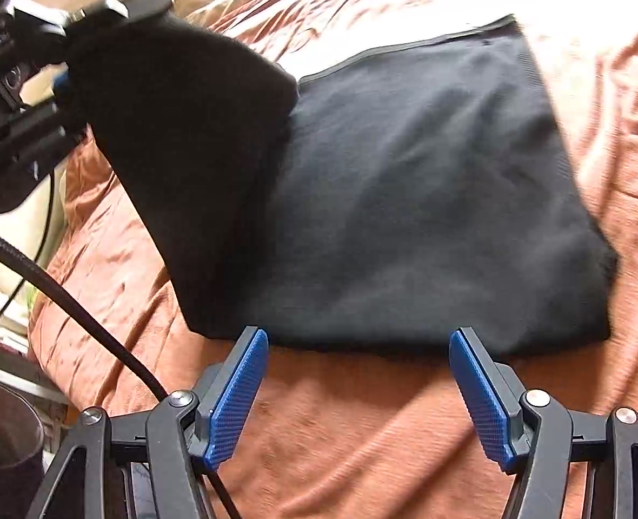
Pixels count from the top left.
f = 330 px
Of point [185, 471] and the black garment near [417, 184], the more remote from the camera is the black garment near [417, 184].
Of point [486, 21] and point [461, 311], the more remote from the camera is point [486, 21].
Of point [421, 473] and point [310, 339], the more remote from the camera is point [310, 339].
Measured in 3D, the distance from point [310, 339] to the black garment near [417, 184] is 4 inches.
